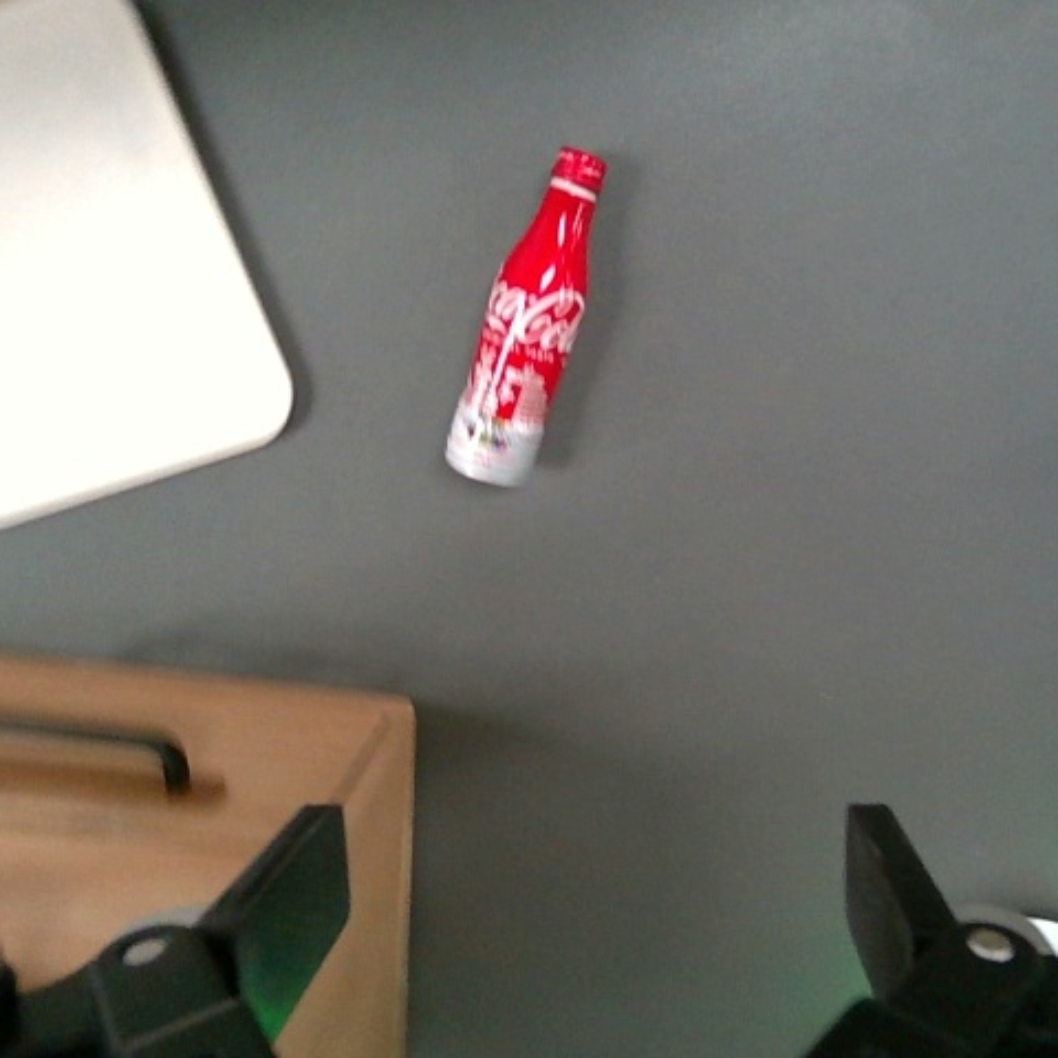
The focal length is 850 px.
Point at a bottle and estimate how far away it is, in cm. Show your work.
Location: (538, 287)
Opposite edges: (483, 481), (582, 150)
Size in pixels = √((582 − 483)² + (481 − 150)²) = 345 px
Actual size ≈ 18.8 cm
Depth = focal length × actual size / size in pixels = 850 × 18.8 / 345 = 46.3 cm
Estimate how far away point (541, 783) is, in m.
0.603
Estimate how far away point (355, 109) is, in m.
0.474
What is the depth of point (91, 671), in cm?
56.8
